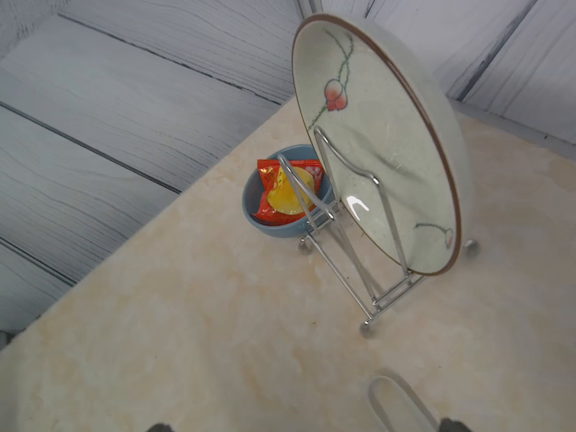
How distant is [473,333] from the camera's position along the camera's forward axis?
0.23 metres

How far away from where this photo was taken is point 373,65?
15.8 cm

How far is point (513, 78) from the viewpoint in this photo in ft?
1.01

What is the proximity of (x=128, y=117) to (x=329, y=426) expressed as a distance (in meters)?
0.47

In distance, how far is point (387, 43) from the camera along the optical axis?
0.455 feet

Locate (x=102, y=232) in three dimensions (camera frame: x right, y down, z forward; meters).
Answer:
(-0.308, 0.029, 0.530)

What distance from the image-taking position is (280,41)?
53.4 cm

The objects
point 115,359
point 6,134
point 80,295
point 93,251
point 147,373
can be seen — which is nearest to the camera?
point 147,373

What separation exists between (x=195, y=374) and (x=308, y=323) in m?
0.14

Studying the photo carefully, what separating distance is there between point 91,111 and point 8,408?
0.39m

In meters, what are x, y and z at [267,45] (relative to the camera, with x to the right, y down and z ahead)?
(-0.030, -0.252, 0.529)

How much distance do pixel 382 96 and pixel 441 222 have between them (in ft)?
0.25

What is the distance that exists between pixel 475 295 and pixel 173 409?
0.31 meters

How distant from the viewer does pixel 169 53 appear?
1.554 ft

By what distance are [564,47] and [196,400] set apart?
452 millimetres

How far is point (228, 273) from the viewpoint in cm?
37.7

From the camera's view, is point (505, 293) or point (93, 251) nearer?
point (505, 293)

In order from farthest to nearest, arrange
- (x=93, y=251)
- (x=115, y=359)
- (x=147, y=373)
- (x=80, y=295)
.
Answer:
(x=93, y=251) > (x=80, y=295) > (x=115, y=359) > (x=147, y=373)

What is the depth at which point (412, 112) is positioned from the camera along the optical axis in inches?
5.83

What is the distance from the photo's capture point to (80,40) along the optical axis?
1.397ft

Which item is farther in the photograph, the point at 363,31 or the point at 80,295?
the point at 80,295

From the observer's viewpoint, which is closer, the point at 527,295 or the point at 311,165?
the point at 527,295

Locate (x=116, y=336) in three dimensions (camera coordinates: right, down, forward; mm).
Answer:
(-223, 148, 398)
